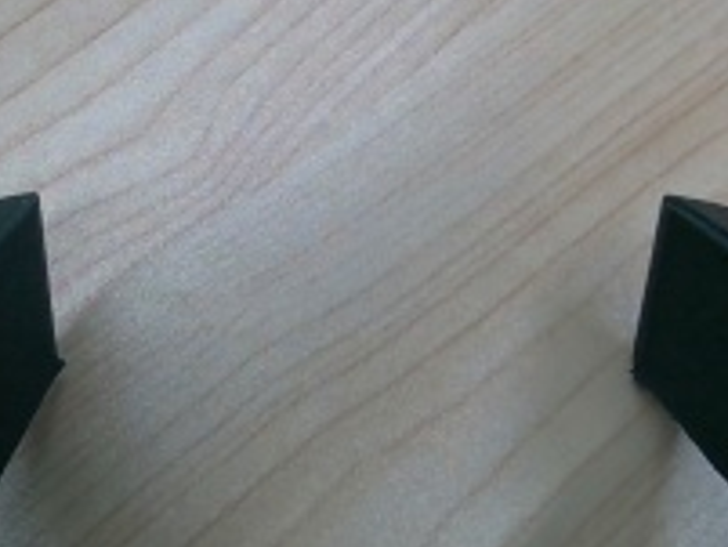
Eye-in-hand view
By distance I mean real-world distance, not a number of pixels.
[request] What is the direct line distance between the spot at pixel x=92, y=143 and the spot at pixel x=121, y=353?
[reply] 0.03 m
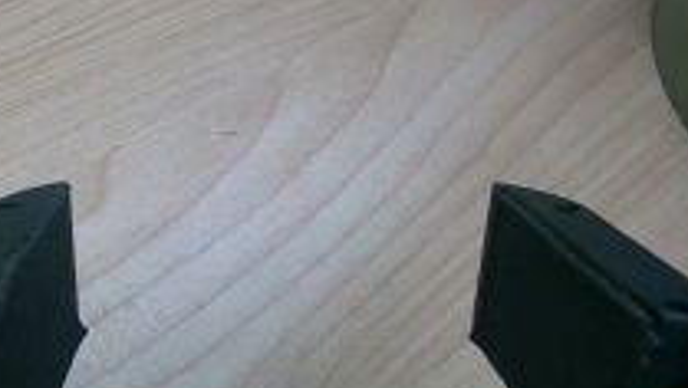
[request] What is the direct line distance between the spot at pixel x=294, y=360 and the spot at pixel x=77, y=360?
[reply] 0.04 m
